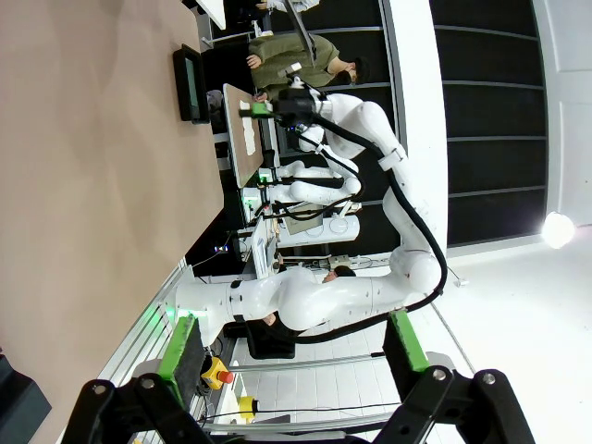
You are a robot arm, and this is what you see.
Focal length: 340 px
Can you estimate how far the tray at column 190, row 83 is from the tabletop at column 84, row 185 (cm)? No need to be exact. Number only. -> 48
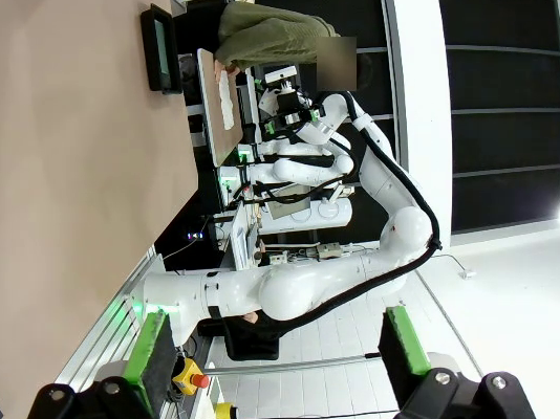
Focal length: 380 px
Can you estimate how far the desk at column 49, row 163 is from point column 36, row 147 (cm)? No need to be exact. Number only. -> 3
